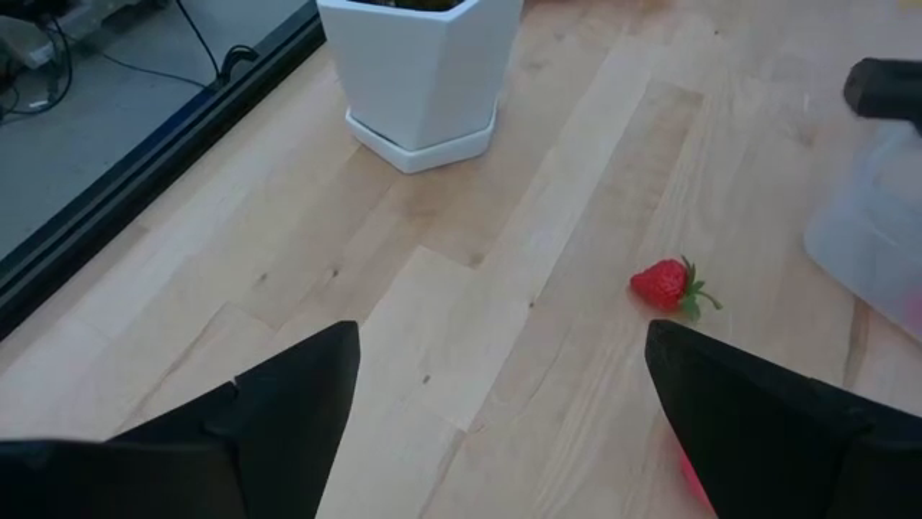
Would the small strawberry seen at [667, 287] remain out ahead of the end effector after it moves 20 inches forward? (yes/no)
no
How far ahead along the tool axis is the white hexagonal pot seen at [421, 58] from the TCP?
around 20.6 centimetres
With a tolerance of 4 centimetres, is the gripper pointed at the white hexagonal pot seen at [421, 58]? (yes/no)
no
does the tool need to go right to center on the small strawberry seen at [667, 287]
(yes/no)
yes
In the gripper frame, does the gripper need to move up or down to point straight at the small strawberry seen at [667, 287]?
down
